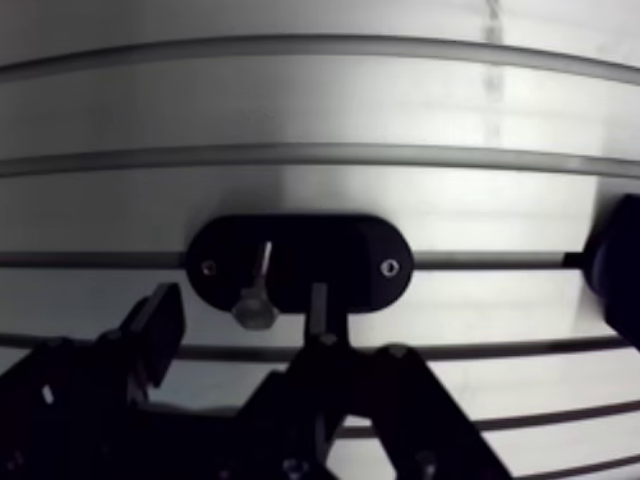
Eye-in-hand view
Work out how far the surface at (118, 262) is from the surface at (143, 285). No need to be exact. 2 centimeters
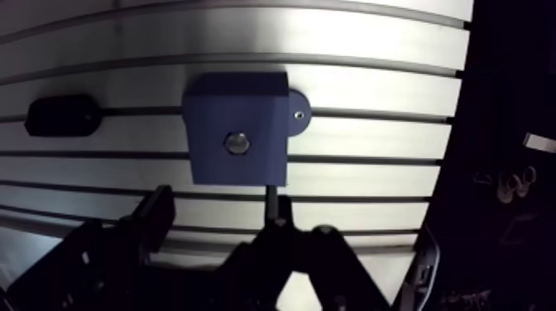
Work out how far the surface at (454, 256) is from the surface at (220, 23). No need to be exact. 207 centimeters
